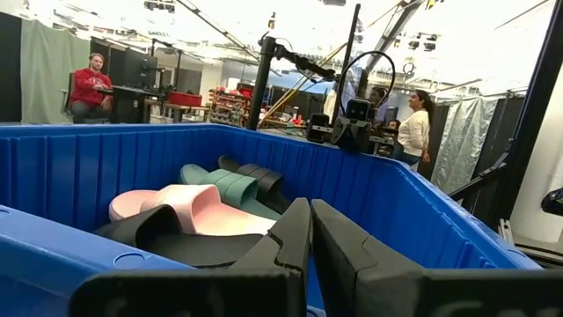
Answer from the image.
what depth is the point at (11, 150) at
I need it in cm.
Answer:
Maybe 25.6 centimeters.
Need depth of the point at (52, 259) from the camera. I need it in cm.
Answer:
Roughly 10.9 centimeters.
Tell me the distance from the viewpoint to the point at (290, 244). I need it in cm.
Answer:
6.9 centimeters, roughly.
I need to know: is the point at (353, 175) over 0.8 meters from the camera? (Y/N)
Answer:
N.
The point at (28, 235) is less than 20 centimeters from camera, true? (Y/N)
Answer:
Y.
